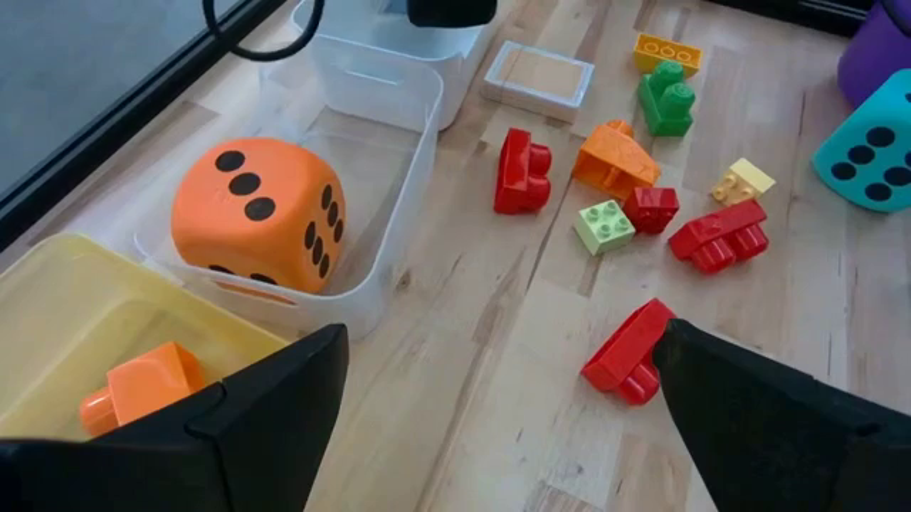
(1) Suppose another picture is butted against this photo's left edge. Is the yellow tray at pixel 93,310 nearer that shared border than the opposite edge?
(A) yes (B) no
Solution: (A) yes
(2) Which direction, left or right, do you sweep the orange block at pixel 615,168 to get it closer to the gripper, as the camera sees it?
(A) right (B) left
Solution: (B) left
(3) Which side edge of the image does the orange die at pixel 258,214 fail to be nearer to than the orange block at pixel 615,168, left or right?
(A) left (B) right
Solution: (B) right
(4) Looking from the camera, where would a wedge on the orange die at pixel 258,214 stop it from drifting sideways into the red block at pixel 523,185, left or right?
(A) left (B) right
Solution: (B) right
